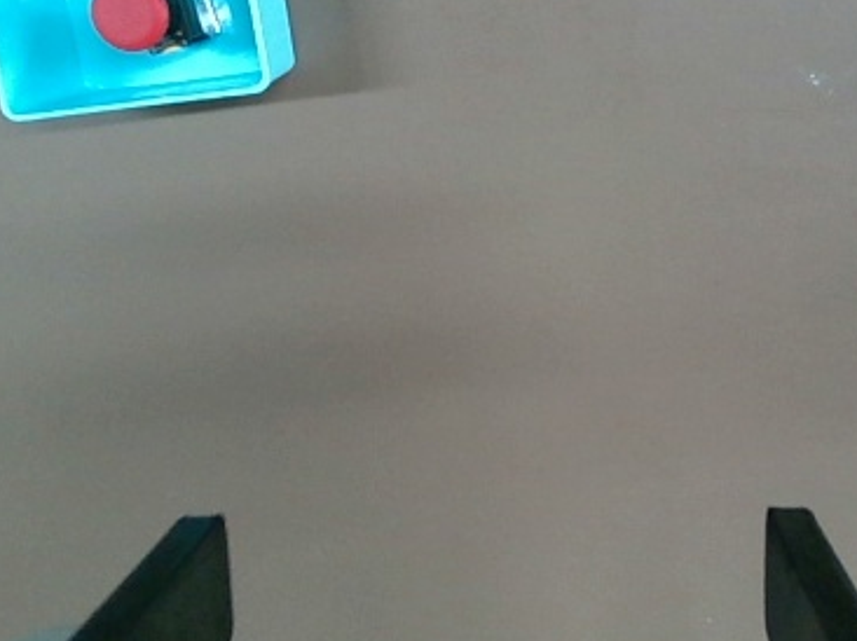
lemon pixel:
not in this picture
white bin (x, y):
white bin not found
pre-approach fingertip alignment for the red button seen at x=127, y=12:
21.0 cm to the left and 12.6 cm up
